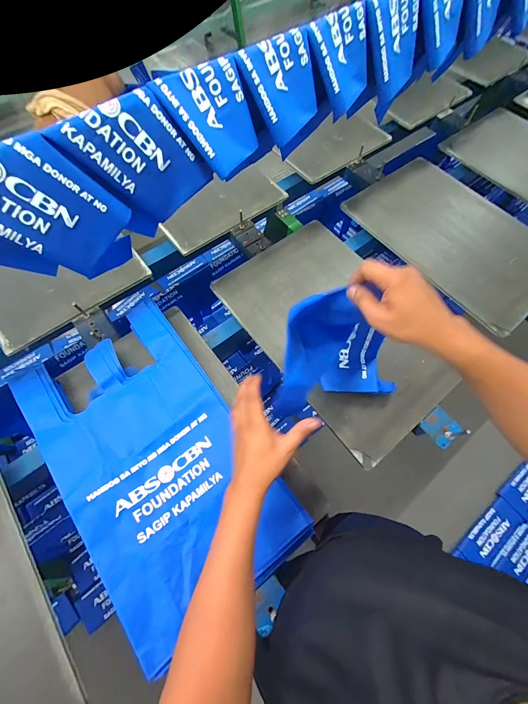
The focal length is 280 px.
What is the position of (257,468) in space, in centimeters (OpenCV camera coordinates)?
(-0.9, 16.0, 38.5)

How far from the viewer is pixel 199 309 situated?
1.400 m

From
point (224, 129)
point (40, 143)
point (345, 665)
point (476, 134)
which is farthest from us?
point (476, 134)

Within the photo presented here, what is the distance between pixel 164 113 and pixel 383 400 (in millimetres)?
665

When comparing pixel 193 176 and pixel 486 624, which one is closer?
pixel 486 624

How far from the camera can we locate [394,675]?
0.651 ft

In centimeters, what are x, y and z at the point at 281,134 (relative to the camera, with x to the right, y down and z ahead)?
(3.3, -40.6, 52.4)

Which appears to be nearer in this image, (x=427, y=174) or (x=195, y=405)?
(x=195, y=405)

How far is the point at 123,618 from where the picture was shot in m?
0.444

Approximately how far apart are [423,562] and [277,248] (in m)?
0.752

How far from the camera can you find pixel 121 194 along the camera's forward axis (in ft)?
1.553

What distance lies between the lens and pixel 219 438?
56.0 cm

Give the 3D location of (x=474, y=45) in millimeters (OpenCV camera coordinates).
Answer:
(524, -762, 691)

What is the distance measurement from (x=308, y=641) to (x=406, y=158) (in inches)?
62.43

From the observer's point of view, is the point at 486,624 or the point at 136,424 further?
the point at 136,424

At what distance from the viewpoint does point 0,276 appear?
71.5 cm

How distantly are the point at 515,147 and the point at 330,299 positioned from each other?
4.121 feet

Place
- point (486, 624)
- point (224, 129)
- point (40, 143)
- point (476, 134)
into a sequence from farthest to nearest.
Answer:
point (476, 134), point (224, 129), point (40, 143), point (486, 624)

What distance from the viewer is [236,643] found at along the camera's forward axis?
28.2cm

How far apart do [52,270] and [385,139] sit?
1.106 metres

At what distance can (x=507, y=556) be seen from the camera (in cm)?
118.3

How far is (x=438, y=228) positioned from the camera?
34.05 inches

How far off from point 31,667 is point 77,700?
3.82 inches
